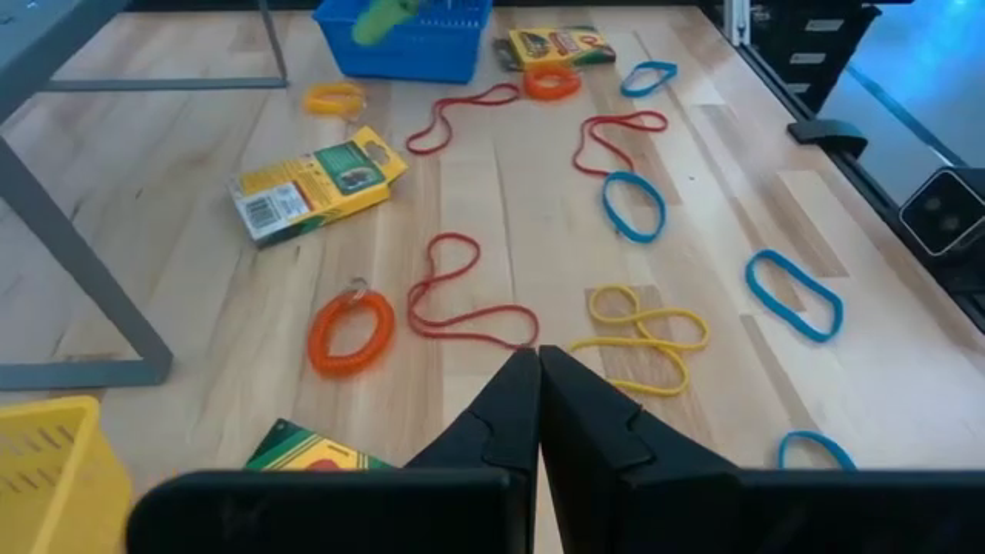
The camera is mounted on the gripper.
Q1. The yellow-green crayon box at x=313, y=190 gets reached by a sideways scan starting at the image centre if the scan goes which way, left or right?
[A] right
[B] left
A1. B

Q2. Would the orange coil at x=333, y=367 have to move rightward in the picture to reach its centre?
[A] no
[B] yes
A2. B

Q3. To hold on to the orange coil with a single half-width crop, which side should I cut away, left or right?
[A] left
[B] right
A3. B

